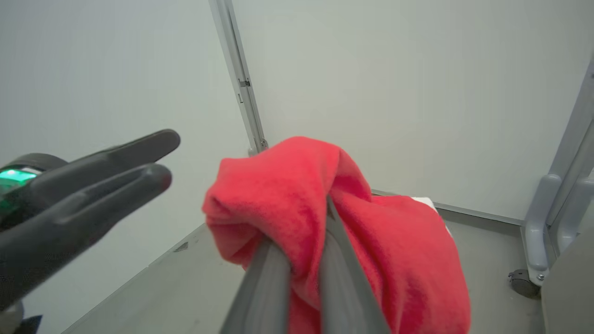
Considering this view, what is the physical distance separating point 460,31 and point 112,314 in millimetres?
1209

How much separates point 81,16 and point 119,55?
102 mm

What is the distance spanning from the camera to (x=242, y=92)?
3.077 ft

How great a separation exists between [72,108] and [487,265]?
3.657ft

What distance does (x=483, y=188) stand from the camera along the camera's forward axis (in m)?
0.641

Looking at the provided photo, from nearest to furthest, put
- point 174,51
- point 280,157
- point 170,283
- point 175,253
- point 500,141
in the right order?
1. point 280,157
2. point 500,141
3. point 174,51
4. point 170,283
5. point 175,253

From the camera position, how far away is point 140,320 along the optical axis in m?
0.638

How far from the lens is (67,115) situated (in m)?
0.497

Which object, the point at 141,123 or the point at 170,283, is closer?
the point at 141,123

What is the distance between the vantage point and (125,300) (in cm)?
69.7

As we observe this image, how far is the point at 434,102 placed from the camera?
613 millimetres

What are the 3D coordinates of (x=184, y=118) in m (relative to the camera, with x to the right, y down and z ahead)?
(-0.355, -0.153, 0.715)

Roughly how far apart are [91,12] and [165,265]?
775mm

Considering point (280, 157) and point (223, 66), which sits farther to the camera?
point (223, 66)

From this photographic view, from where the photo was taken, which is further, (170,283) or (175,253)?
(175,253)

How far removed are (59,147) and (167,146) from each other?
586 mm

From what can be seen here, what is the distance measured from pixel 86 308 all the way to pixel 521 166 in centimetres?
123.0

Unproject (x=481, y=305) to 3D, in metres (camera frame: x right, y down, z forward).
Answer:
(0.440, 0.330, 0.521)

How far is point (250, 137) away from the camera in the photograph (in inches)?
37.41

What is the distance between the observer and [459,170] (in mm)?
657

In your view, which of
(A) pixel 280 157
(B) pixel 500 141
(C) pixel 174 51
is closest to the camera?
(A) pixel 280 157

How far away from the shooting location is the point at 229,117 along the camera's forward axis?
85.0cm

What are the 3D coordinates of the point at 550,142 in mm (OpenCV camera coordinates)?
(600, -57, 510)
